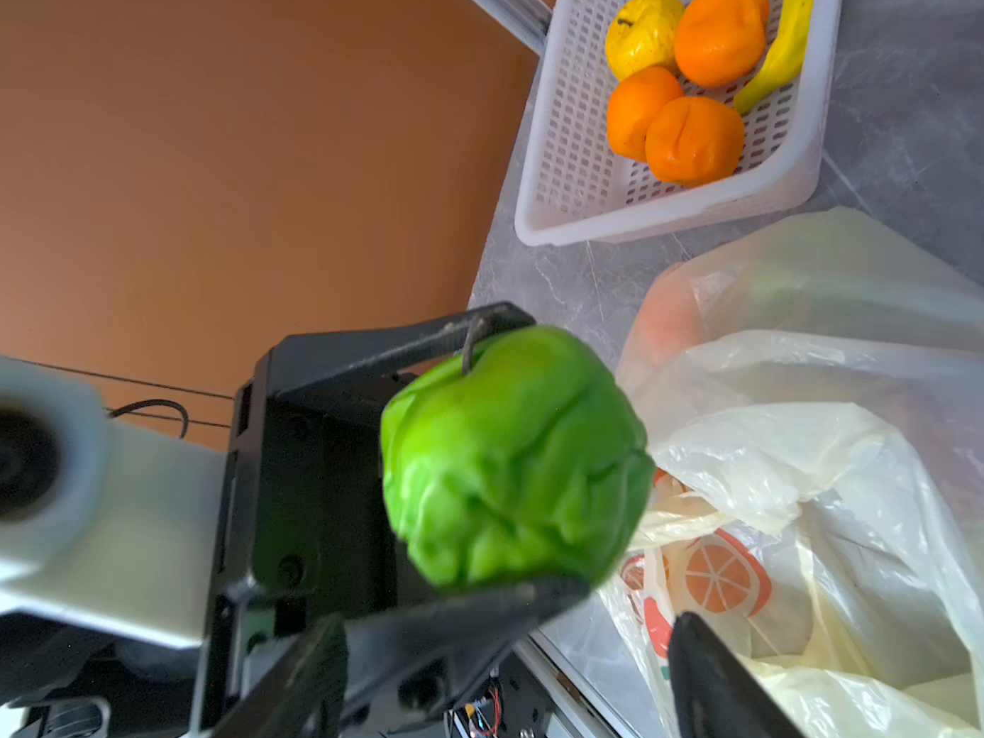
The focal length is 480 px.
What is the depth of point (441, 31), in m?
0.68
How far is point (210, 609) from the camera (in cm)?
13.2
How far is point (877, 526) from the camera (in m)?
0.19
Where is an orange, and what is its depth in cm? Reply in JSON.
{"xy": [651, 86], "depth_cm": 41.5}
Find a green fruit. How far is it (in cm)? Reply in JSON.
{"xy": [518, 468], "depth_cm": 10.2}
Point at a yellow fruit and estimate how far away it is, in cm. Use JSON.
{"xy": [642, 30], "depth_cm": 43.5}
